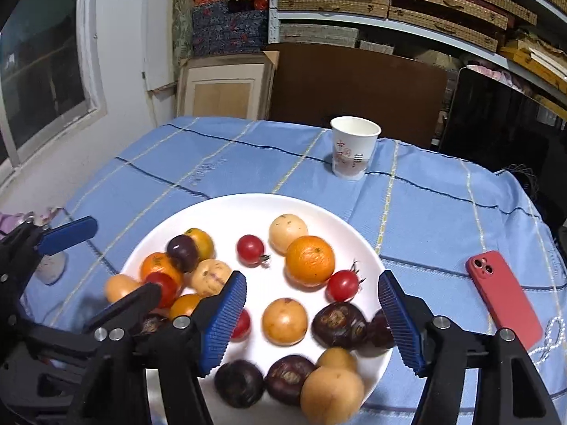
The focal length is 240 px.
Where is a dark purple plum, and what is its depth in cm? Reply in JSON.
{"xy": [380, 328], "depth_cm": 16.0}
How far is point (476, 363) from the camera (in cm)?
6.0
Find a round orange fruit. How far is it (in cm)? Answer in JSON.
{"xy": [284, 321], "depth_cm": 17.0}
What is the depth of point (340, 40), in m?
0.941
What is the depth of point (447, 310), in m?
0.214
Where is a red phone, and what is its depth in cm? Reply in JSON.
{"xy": [502, 294], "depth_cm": 21.4}
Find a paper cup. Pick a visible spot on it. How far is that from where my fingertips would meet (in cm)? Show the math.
Where the fingertips would meet: at (315, 279), depth ≈ 12.9 cm
Paper cup: at (354, 147), depth ≈ 32.6 cm
Forward = object depth − fingertip depth = 32.6 − 12.9 = 19.7 cm
Right of the fingertips ≈ 5.7 cm
Down from the fingertips ≈ -12.8 cm
Straight-line distance = √(forward² + right² + down²) = √(19.7² + 5.7² + (-12.8)²) = 24.2 cm
